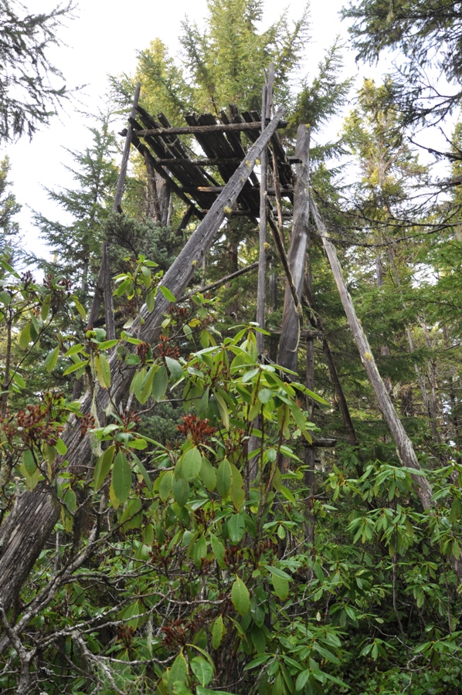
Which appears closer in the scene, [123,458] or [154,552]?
[123,458]

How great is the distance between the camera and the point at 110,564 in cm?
356

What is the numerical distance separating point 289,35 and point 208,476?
42.5ft

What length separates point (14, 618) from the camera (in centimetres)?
249

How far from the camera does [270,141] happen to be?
5895 mm

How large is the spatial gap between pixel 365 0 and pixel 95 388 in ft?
29.6

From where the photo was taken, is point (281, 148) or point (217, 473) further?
point (281, 148)

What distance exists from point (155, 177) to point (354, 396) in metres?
8.91

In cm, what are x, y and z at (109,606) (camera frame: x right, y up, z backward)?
(-94, -201, -346)

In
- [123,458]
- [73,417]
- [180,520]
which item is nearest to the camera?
[123,458]

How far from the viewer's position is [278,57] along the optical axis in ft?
37.6

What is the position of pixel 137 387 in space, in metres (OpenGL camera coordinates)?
(-0.41, -0.18, -1.99)

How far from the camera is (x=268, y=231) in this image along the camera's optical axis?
10.1 metres

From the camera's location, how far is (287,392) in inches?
66.8

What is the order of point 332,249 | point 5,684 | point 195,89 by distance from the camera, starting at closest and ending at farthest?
point 5,684, point 332,249, point 195,89

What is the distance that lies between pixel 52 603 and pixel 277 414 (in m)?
2.53

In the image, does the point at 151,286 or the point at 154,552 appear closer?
the point at 154,552

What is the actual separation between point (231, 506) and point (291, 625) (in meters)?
1.04

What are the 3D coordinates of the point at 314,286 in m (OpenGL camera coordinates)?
(1.76, 1.30, -9.50)

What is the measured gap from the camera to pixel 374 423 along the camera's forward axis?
925 cm

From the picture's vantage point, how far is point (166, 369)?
206cm

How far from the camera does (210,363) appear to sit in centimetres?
187

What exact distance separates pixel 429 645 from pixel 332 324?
7039 millimetres
